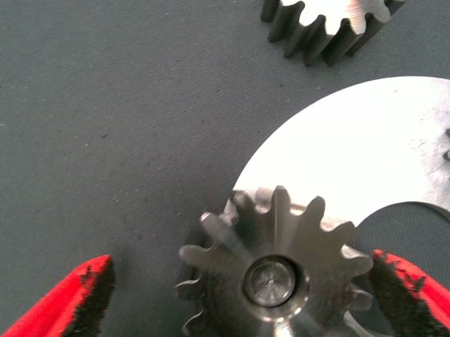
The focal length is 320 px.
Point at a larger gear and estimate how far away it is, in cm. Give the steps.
Location: (272, 287)
Endpoints: (178, 284), (351, 284)
Size in pixels = 351 − 178 = 173 px
Actual size ≈ 4.4 cm
Depth = focal length × actual size / size in pixels = 320 × 4.4 / 173 = 8.1 cm
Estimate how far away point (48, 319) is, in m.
0.071
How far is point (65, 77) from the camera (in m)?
0.117
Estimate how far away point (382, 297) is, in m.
0.094
